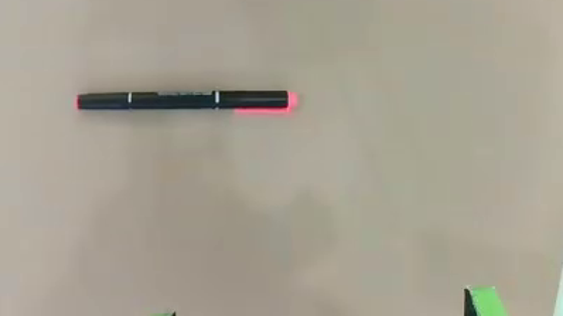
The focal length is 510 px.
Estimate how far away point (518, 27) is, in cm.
34.9
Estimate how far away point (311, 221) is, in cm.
32.8
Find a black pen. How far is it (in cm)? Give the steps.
Pixel: (244, 102)
Endpoints: (77, 102), (296, 102)
Size in pixels = 296 - 77 = 219 px
Physical size ≈ 13.4 cm
Depth = focal length · physical size / size in pixels = 510 · 13.4 / 219 = 31.2 cm
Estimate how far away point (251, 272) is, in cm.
32.2
